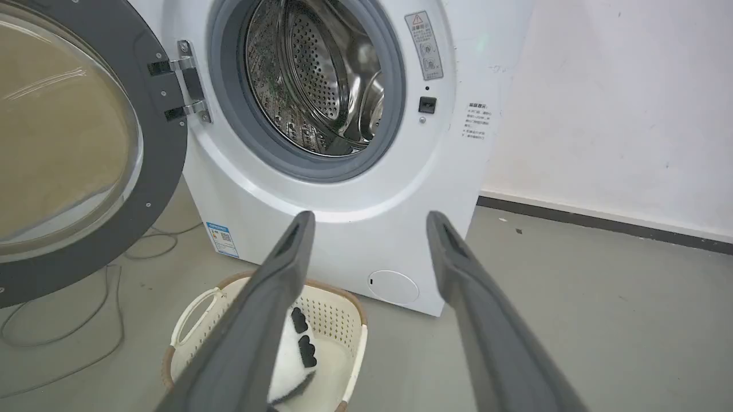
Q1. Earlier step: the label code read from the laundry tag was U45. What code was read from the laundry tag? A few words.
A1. The code was U45

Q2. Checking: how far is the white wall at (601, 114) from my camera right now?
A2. About 73.3 centimeters.

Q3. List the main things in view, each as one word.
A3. Washer, basket, cloth, cable, wall, floor, gripper

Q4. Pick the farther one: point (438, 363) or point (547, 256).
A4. Point (547, 256).

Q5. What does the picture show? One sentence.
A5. A gripper points towards a white front-loading washing machine with its door open and a cream basket holding a white and black item on the grey floor.

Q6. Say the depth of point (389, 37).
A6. About 35.9 centimeters.

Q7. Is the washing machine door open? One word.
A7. Yes

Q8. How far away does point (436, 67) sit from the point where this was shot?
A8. About 36.3 centimeters.

